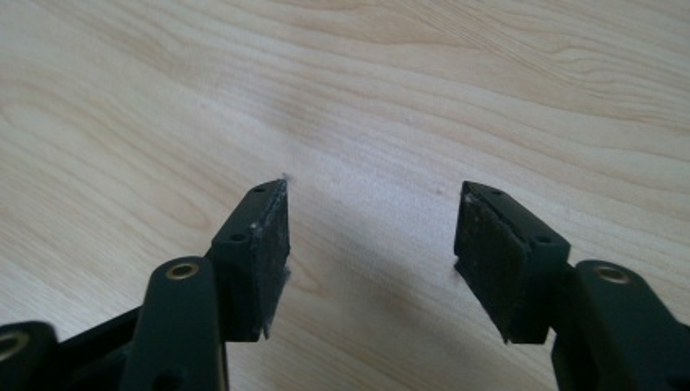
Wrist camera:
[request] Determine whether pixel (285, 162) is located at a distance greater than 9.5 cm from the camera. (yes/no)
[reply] Yes.
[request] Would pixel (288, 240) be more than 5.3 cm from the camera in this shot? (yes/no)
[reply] Yes.
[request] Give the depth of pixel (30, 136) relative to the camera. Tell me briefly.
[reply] 14.1 cm, roughly.
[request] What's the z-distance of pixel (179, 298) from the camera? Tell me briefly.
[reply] 6.0 cm.
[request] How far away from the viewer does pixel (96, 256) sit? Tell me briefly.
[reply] Roughly 12.6 cm from the viewpoint.
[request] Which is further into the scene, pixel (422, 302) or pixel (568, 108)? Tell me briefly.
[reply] It would be pixel (568, 108).
